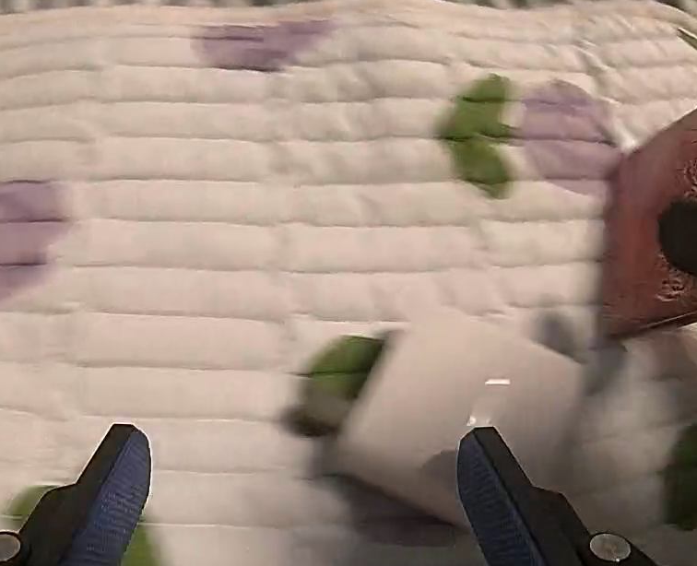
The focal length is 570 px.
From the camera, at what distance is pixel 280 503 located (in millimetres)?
134

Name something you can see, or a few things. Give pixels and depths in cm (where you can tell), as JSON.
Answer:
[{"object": "white box", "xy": [443, 397], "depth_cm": 13.5}, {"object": "thin pink case", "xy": [647, 216]}]

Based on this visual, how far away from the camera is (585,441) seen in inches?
5.88

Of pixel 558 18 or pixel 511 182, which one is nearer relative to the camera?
pixel 511 182

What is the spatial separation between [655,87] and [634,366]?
0.363ft

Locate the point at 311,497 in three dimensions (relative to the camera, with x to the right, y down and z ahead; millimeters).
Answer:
(-9, 54, 137)

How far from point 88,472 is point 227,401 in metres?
0.057

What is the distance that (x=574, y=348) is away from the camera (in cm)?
16.3

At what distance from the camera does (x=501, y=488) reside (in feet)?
0.302

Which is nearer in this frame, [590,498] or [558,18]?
[590,498]

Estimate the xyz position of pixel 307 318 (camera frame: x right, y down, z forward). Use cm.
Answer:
(-1.1, 1.0, 15.9)

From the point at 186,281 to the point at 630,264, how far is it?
13.3 cm

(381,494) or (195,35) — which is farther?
(195,35)

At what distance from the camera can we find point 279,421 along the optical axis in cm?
14.4

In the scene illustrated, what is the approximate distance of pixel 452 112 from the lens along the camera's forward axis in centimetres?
18.3

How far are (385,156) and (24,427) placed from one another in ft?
0.441

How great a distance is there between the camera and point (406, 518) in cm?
13.7

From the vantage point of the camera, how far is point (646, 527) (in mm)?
135
